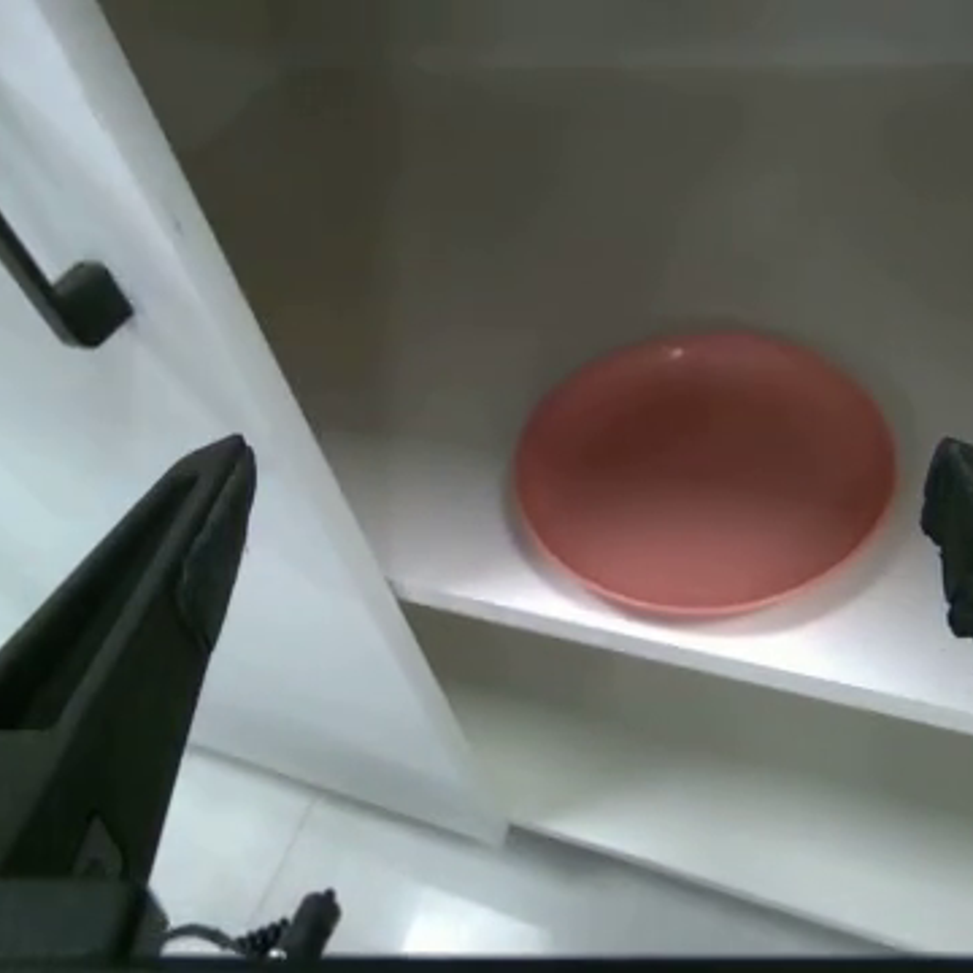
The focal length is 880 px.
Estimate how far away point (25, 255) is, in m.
0.23
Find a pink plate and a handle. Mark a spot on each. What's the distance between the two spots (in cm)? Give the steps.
Pink plate: pixel (704, 463), depth ≈ 38.2 cm
Handle: pixel (85, 301), depth ≈ 25.1 cm
Difference across the image ≈ 20.7 cm
Depth difference = 38.2 - 25.1 = 13.1 cm
Straight-line distance = sqrt(difference across the image^2 + depth difference^2) = sqrt(20.7^2 + 13.1^2) = 24.5 cm
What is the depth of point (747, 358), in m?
0.41
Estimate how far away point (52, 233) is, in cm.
24.8
